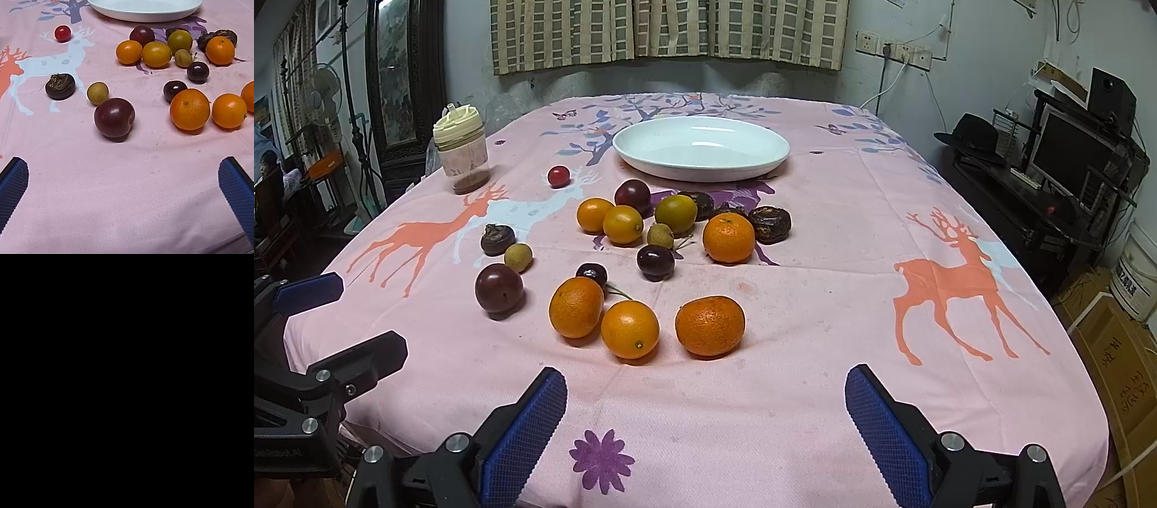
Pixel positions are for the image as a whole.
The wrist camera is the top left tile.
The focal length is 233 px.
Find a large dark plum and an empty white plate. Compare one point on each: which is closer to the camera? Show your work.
Large dark plum: pixel (114, 119), depth: about 22.0 cm
Empty white plate: pixel (144, 1), depth: about 52.8 cm
Compare the depths: 22.0 < 52.8
Closer to the camera: large dark plum
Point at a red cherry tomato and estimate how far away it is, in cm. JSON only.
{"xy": [63, 33], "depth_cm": 39.2}
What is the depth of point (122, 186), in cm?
18.6
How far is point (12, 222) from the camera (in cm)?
15.9
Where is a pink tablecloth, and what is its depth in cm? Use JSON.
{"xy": [126, 186], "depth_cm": 18.5}
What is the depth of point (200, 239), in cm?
15.0
